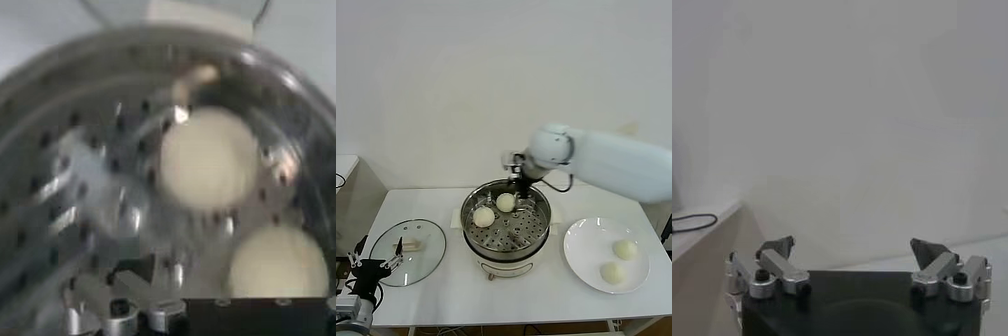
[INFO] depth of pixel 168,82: 33.5 centimetres.
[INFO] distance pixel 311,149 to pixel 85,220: 17.7 centimetres.
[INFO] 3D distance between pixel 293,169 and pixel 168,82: 12.4 centimetres.
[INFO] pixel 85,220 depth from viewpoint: 30.4 centimetres.
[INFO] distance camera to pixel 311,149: 31.6 centimetres.
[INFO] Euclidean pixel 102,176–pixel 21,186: 5.4 centimetres.
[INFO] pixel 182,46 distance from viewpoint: 27.1 centimetres.
